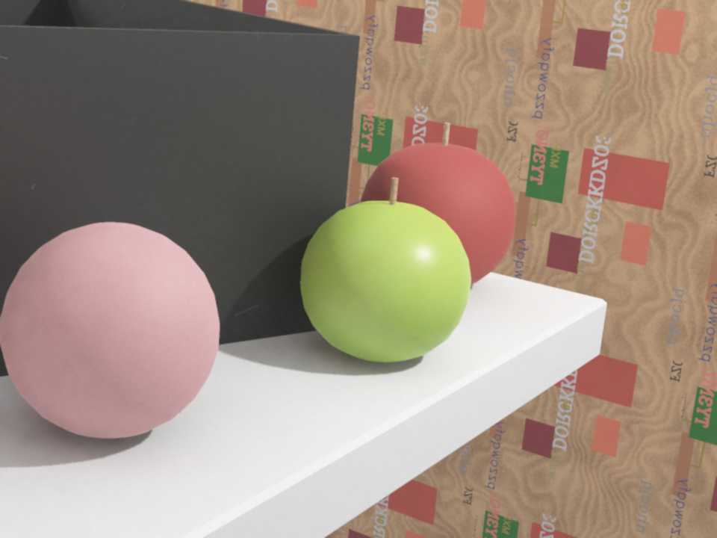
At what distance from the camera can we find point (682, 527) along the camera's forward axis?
3.107 feet

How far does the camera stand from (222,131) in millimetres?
439

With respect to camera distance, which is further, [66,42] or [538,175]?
[538,175]

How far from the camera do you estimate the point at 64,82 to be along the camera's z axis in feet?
1.307

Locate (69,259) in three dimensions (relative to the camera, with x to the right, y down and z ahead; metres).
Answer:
(-0.084, -0.003, 0.346)

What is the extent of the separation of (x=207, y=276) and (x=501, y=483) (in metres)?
0.632

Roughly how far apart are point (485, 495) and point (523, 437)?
6.9 cm

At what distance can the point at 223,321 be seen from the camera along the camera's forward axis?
0.462 meters

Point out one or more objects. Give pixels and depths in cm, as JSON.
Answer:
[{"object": "ball", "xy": [109, 330], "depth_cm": 33.8}]

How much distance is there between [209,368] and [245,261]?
99 mm

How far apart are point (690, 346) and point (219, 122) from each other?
58.0cm

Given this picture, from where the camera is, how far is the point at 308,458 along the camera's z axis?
371 mm

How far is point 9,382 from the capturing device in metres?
0.410

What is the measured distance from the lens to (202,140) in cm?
43.5

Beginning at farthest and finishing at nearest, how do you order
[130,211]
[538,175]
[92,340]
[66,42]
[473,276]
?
[538,175]
[473,276]
[130,211]
[66,42]
[92,340]

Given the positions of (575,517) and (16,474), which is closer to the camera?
(16,474)

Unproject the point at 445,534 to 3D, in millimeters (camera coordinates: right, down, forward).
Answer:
(78, 239, 1071)

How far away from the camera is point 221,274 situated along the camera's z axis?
0.455 meters
